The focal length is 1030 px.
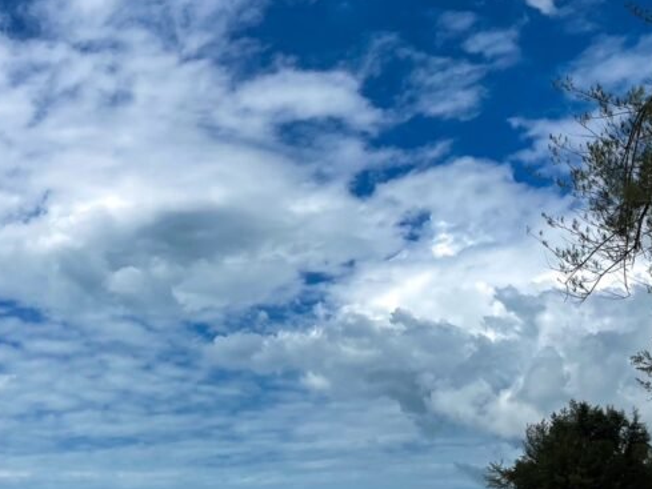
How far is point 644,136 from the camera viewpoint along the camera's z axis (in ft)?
34.9

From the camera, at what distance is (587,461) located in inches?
3065

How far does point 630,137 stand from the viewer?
10411 mm

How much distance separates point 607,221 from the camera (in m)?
10.7

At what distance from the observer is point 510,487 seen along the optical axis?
81472 mm

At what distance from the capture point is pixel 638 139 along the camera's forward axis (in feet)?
34.6
